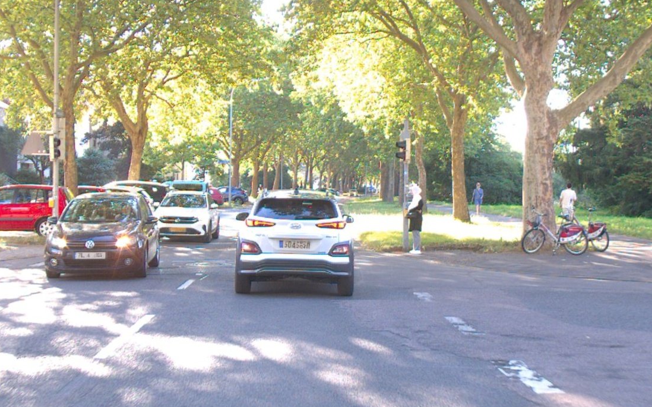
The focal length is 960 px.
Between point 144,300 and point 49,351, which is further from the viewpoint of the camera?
point 144,300

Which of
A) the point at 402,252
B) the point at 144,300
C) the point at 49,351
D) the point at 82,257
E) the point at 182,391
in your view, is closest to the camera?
the point at 182,391

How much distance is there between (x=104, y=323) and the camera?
11.2 metres

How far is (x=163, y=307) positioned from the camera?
1265 cm

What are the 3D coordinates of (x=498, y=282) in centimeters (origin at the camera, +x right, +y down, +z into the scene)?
(313, 136, 1753)

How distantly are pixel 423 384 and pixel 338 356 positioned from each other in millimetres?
1447

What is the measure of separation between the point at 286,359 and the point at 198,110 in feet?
139

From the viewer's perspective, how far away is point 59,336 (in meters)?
10.3

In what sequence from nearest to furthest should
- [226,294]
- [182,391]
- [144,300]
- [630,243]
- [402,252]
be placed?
[182,391] → [144,300] → [226,294] → [402,252] → [630,243]

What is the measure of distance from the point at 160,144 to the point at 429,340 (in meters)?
41.6

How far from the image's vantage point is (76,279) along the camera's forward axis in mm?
16747

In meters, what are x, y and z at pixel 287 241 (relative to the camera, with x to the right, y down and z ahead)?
(-0.55, 0.52, 13.70)

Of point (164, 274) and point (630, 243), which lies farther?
point (630, 243)

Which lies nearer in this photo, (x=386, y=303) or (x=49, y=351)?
(x=49, y=351)

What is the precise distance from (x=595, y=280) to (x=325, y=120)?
49.7m

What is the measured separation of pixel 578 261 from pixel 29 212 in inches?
621

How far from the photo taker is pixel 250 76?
41.6 metres

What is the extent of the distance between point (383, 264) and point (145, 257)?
21.3 ft

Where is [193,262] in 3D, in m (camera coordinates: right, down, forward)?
(-2.95, 1.25, 21.28)

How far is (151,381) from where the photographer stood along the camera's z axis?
25.9 ft

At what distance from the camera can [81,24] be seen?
32999 mm

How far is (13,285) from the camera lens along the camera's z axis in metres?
15.9

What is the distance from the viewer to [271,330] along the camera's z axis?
10864 mm
